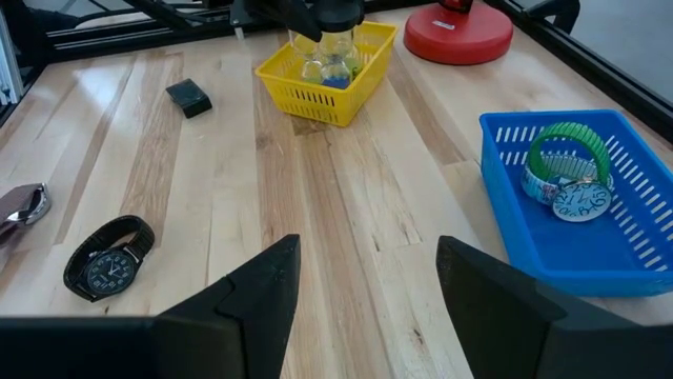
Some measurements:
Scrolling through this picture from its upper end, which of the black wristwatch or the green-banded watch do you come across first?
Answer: the green-banded watch
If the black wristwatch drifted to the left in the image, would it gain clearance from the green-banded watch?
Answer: yes
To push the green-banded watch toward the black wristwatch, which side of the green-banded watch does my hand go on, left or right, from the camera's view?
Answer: right
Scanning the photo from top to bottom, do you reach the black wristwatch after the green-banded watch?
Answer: yes
